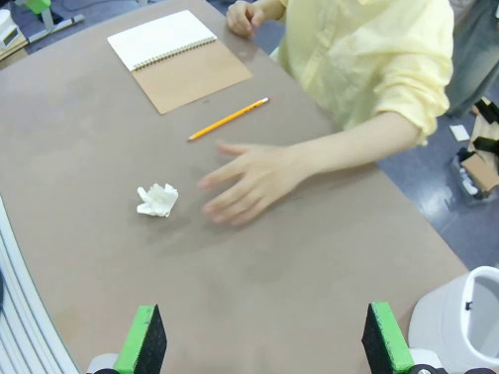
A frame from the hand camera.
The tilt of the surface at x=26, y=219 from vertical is 90°.
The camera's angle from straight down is 31°.
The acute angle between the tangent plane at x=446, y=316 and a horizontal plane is 87°.
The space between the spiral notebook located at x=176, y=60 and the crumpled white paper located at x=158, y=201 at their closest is 173 millimetres.
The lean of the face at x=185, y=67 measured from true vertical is 90°.
